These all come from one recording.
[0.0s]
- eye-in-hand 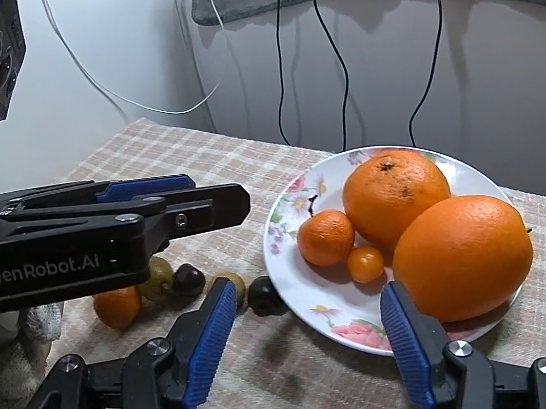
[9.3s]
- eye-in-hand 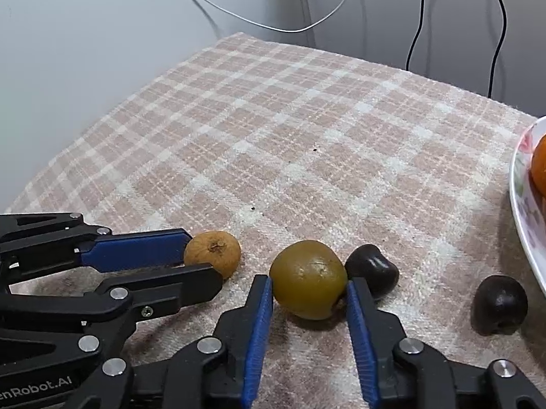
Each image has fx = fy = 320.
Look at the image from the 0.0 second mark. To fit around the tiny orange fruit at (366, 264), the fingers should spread 0.9 inches.
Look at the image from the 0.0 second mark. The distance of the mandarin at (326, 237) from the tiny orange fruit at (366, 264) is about 1.1 inches.
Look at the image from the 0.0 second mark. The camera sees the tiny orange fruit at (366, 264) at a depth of 7.3 inches.
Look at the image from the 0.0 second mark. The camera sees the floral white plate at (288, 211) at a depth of 8.9 inches.
